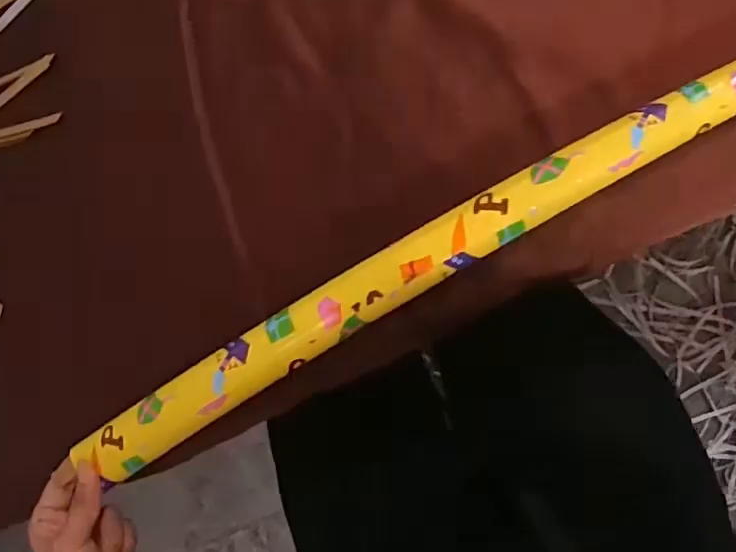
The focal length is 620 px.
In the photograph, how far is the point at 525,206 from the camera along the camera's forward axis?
1.010 ft

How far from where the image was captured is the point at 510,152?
1.118ft

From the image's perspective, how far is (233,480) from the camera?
3.740 feet

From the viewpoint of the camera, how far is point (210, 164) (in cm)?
36.8

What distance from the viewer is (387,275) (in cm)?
31.7

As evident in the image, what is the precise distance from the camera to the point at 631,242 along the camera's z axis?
334 mm

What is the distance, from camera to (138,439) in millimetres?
337
